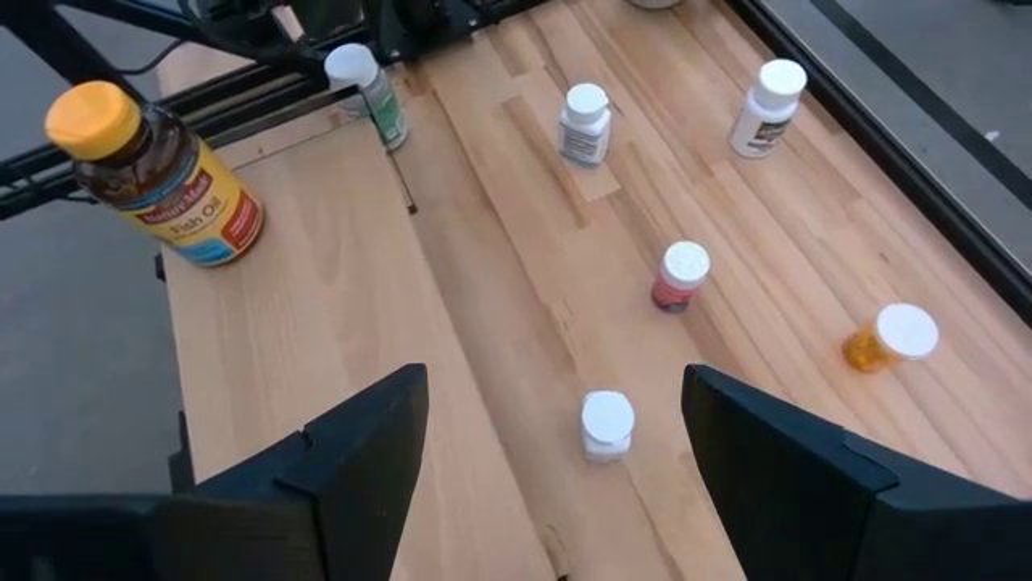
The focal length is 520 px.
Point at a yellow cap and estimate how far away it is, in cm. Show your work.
Position in the image: (94, 113)
Edges: (63, 149), (122, 90)
Size in pixels = sqrt((122 - 63)^2 + (149 - 90)^2) = 83 px
Actual size: about 4.7 cm
Depth = focal length * actual size / size in pixels = 520 * 4.7 / 83 = 29.4 cm
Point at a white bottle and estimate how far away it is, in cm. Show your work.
Position in the image: (771, 99)
Edges: (747, 98), (789, 119)
Size in pixels = sqrt((789 - 747)^2 + (119 - 98)^2) = 47 px
Actual size: about 4.6 cm
Depth = focal length * actual size / size in pixels = 520 * 4.6 / 47 = 50.9 cm
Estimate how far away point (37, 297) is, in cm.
158.1
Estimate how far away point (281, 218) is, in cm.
41.8
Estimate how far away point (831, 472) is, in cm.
6.4
